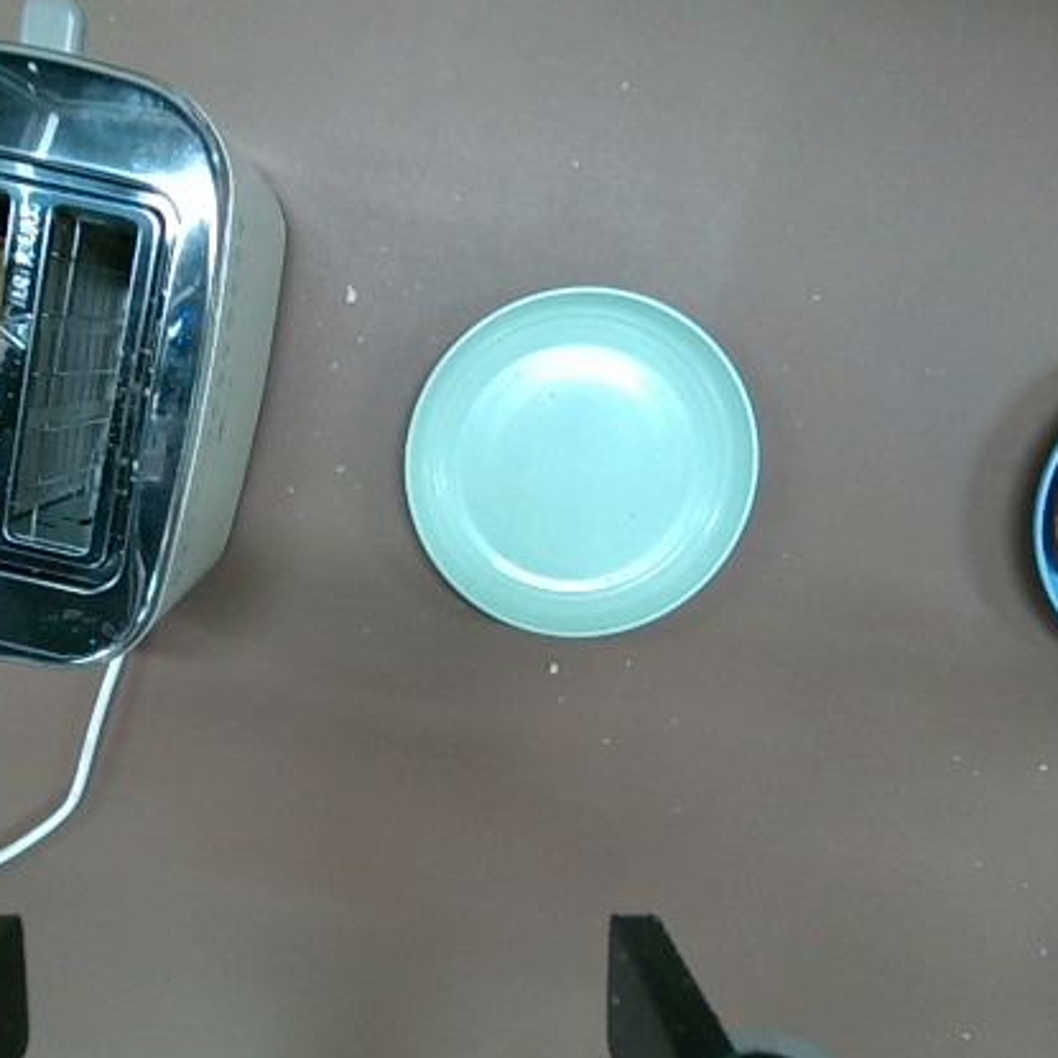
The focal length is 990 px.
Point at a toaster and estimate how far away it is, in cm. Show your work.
Location: (138, 225)
Opposite edges: (0, 655), (91, 63)
Size in pixels = sqrt((91 - 0)^2 + (655 - 63)^2) = 599 px
Real size: about 24.1 cm
Depth = focal length * real size / size in pixels = 990 * 24.1 / 599 = 39.8 cm
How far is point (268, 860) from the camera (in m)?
0.640
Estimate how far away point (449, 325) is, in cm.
56.6
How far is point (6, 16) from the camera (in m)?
0.540
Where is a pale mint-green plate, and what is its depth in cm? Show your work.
Location: (582, 467)
Opposite edges: (406, 462), (758, 462)
Size in pixels = 758 - 406 = 352 px
Real size: about 19.8 cm
Depth = focal length * real size / size in pixels = 990 * 19.8 / 352 = 55.7 cm
